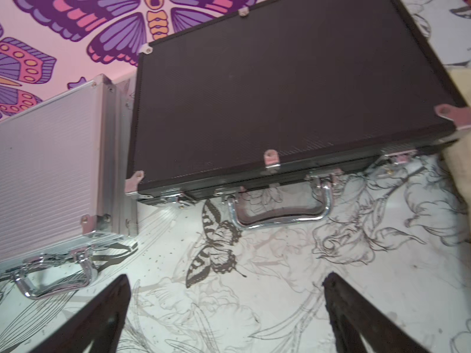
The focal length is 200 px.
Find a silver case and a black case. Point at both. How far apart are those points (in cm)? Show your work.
Silver case: at (49, 178), depth ≈ 23.5 cm
Black case: at (316, 80), depth ≈ 18.7 cm
Offset in the image plane ≈ 30.8 cm
Depth offset = 23.5 - 18.7 = 4.8 cm
Total distance = sqrt(offset in the image plane^2 + depth offset^2) = sqrt(30.8^2 + 4.8^2) = 31.2 cm
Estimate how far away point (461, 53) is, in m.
0.221
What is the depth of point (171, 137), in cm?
20.9
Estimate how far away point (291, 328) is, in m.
0.179
